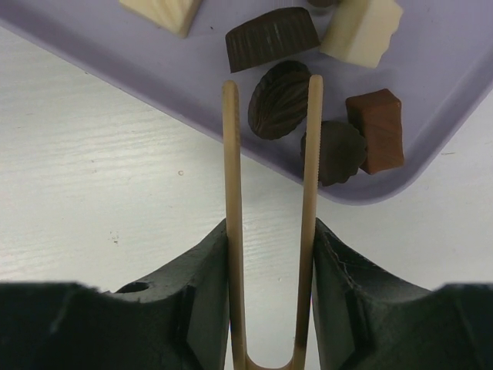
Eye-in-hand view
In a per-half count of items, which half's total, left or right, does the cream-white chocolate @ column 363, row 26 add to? right
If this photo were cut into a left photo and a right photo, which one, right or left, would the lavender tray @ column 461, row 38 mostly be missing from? left
